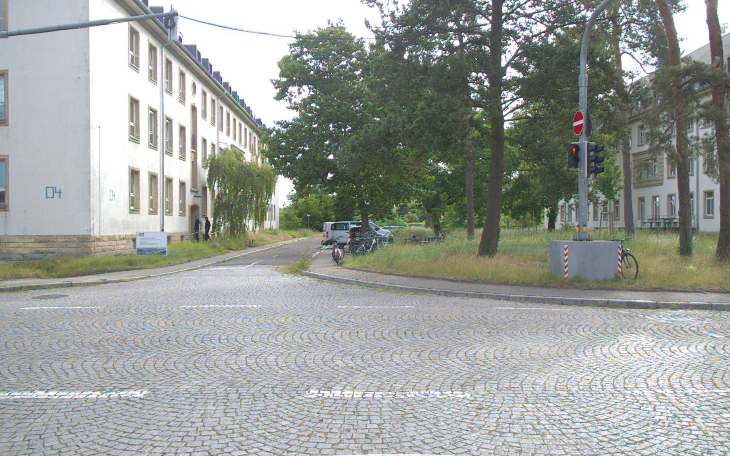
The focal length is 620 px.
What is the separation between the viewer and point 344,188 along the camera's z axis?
131 feet

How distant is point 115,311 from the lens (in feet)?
36.9

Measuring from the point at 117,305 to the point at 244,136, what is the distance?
52989 millimetres

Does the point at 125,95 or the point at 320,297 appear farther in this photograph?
the point at 125,95

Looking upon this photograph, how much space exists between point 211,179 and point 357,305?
35.2 metres

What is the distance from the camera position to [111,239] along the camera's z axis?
2865cm

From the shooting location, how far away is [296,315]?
1058 centimetres

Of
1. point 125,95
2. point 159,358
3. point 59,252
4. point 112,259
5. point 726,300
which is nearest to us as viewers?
point 159,358

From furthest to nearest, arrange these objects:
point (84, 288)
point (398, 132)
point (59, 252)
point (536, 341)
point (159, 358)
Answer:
point (59, 252)
point (398, 132)
point (84, 288)
point (536, 341)
point (159, 358)

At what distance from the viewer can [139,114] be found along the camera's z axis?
32.4 meters

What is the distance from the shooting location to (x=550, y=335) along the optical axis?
8490 millimetres

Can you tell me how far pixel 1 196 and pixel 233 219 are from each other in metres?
17.7

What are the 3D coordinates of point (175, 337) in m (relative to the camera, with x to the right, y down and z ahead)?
(-2.61, 1.44, 8.59)

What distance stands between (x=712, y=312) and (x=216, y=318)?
8.91 meters

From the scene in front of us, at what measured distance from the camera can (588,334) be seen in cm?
857

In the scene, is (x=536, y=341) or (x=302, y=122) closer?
(x=536, y=341)

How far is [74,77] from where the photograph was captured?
2638 cm

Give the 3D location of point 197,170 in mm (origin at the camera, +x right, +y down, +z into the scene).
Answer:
(-11958, -3912, 44325)

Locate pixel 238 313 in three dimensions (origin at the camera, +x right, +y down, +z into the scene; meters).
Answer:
(-2.21, 1.42, 10.86)

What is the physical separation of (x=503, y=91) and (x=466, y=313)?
11776mm

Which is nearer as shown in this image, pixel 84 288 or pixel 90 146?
pixel 84 288

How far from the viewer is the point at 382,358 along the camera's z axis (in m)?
7.09

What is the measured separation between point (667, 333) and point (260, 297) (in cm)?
811
